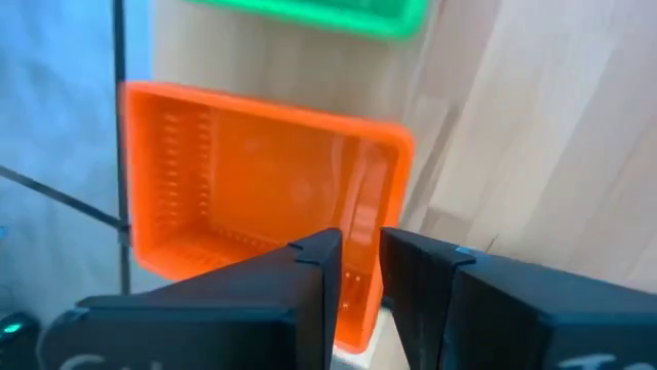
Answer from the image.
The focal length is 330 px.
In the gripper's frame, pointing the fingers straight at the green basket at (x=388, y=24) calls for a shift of 1.1 cm to the right and 7.1 cm up.
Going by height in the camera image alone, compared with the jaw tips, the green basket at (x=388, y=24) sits higher.
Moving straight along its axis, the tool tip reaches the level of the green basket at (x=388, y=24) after 4.0 cm.
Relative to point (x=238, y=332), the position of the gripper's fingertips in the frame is higher.
